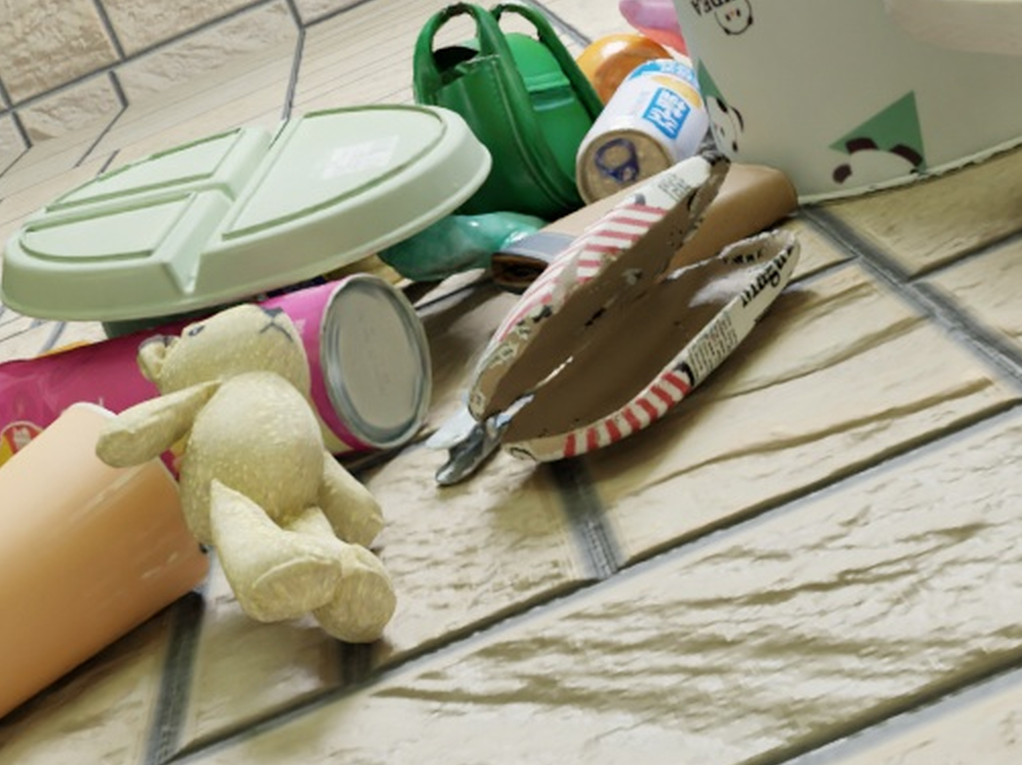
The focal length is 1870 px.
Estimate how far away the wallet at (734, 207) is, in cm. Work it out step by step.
Opposite edges: (490, 262), (793, 192)
Real span: about 13.7 cm
Span in pixels = sqrt((793 - 490)^2 + (262 - 192)^2) = 311 px
Distance = focal length * real span / span in pixels = 1870 * 13.7 / 311 = 82.4 cm
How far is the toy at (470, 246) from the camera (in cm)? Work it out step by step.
Opposite edges: (384, 262), (542, 223)
Real span: about 7.8 cm
Span in pixels = sqrt((542 - 384)^2 + (262 - 223)^2) = 163 px
Distance = focal length * real span / span in pixels = 1870 * 7.8 / 163 = 89.5 cm
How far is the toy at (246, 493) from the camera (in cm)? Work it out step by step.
Opposite edges: (216, 313), (367, 642)
Real span: about 11.7 cm
Span in pixels = sqrt((367 - 216)^2 + (642 - 313)^2) = 362 px
Distance = focal length * real span / span in pixels = 1870 * 11.7 / 362 = 60.4 cm
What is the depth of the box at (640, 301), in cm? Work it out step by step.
Opposite edges: (703, 156), (441, 483)
Real span: about 15.0 cm
Span in pixels = sqrt((703 - 441)^2 + (483 - 156)^2) = 419 px
Distance = focal length * real span / span in pixels = 1870 * 15.0 / 419 = 66.9 cm
